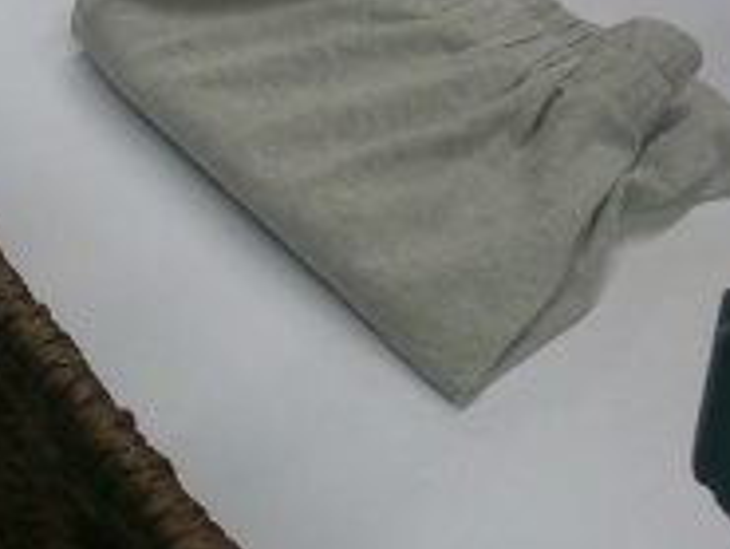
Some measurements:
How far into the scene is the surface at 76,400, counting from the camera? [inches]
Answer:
About 3.8 inches
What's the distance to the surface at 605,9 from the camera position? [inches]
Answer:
About 16.9 inches
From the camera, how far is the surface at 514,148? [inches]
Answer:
About 12.5 inches
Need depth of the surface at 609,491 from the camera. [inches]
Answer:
About 9.5 inches
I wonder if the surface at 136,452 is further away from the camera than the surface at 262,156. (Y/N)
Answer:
N
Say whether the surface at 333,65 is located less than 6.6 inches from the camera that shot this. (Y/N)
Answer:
N
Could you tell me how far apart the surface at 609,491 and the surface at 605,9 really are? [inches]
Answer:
About 10.5 inches
